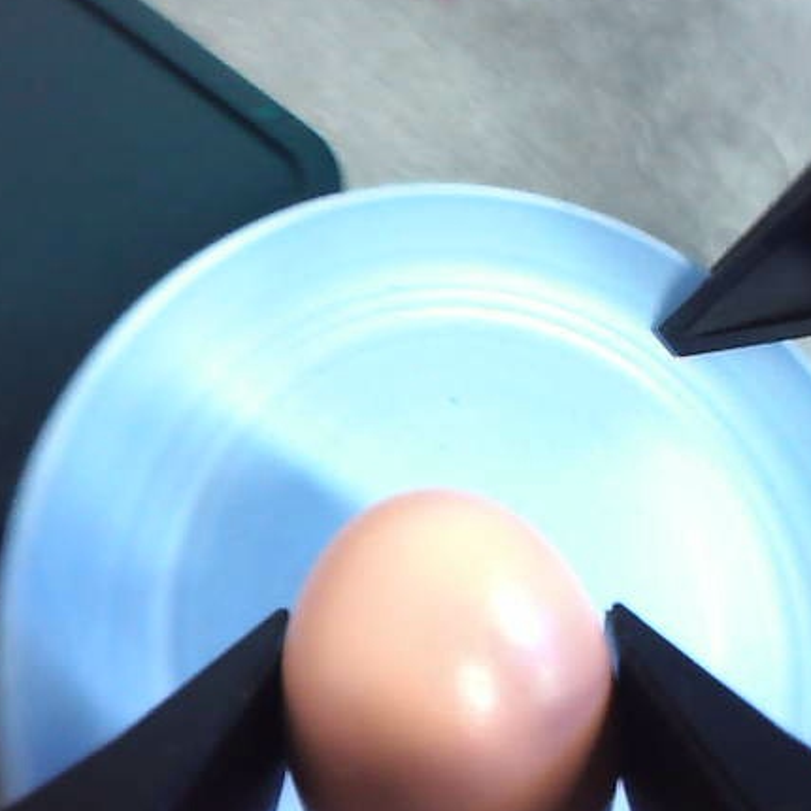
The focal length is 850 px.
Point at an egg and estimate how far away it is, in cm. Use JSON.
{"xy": [449, 661], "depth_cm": 9.2}
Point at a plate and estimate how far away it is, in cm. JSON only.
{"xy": [374, 344], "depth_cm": 22.4}
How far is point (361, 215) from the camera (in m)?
0.205
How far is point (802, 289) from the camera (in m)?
0.198
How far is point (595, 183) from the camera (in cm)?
30.5
